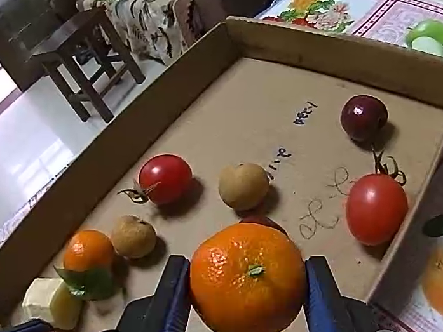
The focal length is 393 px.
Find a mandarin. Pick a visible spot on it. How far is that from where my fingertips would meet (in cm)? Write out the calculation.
Where the fingertips would meet: pixel (247, 274), depth ≈ 12.9 cm
Mandarin: pixel (247, 280), depth ≈ 10.4 cm
Ahead = object depth - fingertip depth = 10.4 - 12.9 = -2.5 cm
Right of the fingertips ≈ 0.0 cm
Down from the fingertips ≈ -0.5 cm
Distance = sqrt(ahead^2 + right^2 + down^2) = sqrt((-2.5)^2 + 0.0^2 + (-0.5)^2) = 2.5 cm
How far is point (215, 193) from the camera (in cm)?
24.4
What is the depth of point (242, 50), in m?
0.33
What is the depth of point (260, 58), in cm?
32.0
